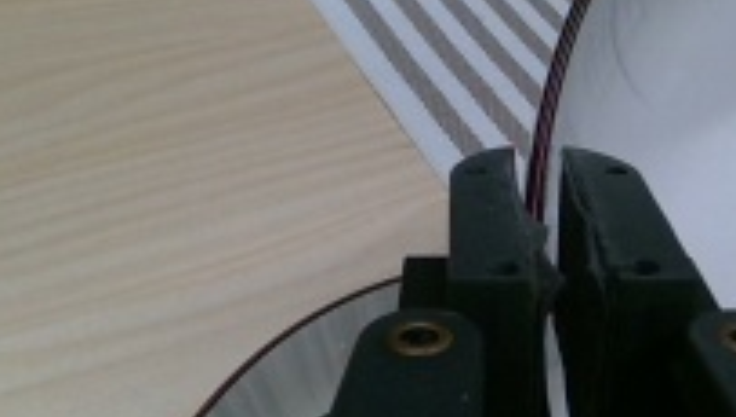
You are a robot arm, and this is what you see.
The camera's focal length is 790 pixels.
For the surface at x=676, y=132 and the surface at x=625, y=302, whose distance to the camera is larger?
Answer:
the surface at x=676, y=132
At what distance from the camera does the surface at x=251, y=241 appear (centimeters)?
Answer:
25.3 centimetres
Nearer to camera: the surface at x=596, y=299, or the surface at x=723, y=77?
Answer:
the surface at x=596, y=299
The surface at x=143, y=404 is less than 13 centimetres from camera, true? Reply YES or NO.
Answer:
NO
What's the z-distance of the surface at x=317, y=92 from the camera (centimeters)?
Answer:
30.6 centimetres
